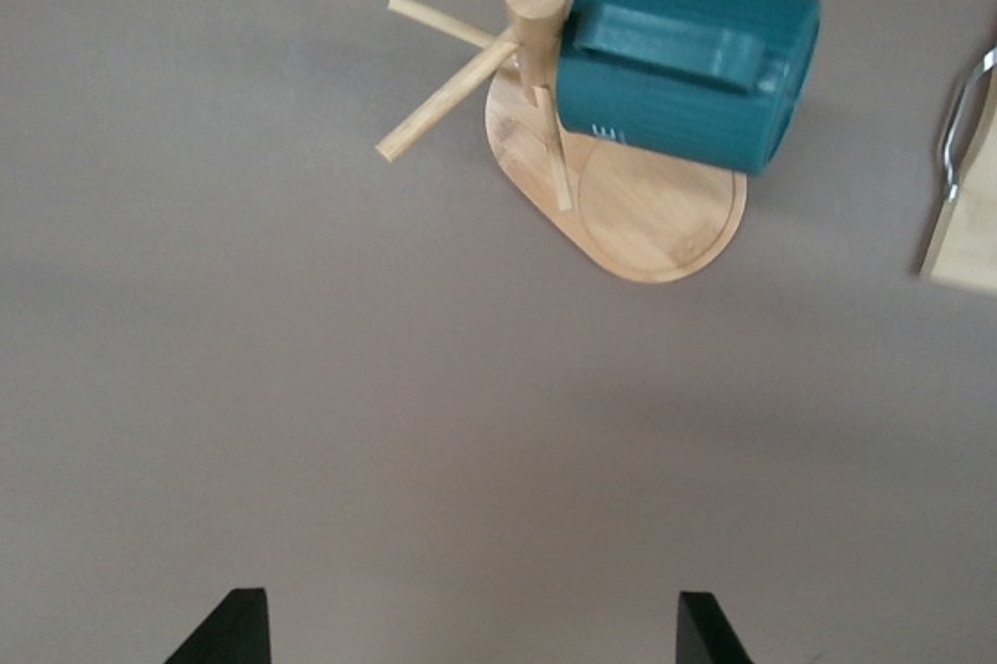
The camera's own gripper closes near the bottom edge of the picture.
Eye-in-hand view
> fingertips to the dark teal cup, forward component along the gripper's axis only?
Looks like 11.9 centimetres.
> Could you work out how far sideways the hand needs to shift to line up with the dark teal cup?
About 7.5 centimetres right, I think.
